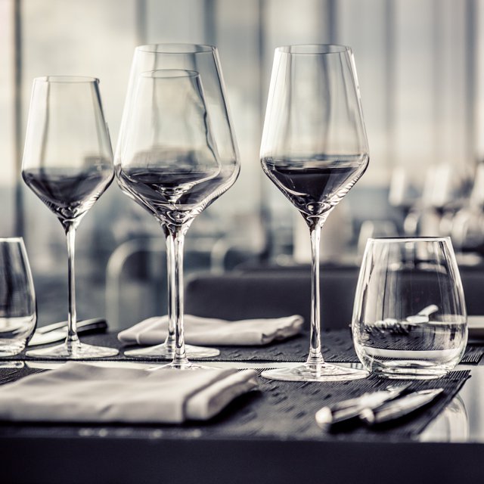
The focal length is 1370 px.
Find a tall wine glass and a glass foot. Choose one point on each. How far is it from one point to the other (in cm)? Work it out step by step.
Tall wine glass: at (313, 160), depth ≈ 101.3 cm
Glass foot: at (315, 373), depth ≈ 98.6 cm
Offset across the image ≈ 15.5 cm
Depth offset = 101.3 - 98.6 = 2.7 cm
Straight-line distance = sqrt(offset across the image^2 + depth offset^2) = sqrt(15.5^2 + 2.7^2) = 15.7 cm
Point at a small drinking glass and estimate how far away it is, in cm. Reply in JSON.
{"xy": [409, 308], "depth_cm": 94.4}
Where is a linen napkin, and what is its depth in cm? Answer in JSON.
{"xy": [215, 331], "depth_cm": 121.3}
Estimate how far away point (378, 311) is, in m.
0.956
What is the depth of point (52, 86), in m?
1.176
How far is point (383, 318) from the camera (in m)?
0.954
